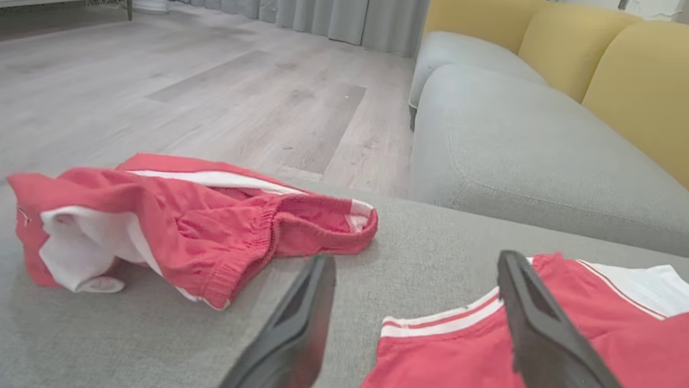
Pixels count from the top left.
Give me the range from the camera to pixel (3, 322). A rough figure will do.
Around 27 centimeters.
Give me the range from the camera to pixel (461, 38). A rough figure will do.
Around 244 centimeters.
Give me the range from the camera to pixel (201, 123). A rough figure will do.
Around 157 centimeters.
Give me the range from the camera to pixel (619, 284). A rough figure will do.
Around 36 centimeters.
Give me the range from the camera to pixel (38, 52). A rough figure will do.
Around 195 centimeters.
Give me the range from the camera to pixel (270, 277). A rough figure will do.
Around 32 centimeters.
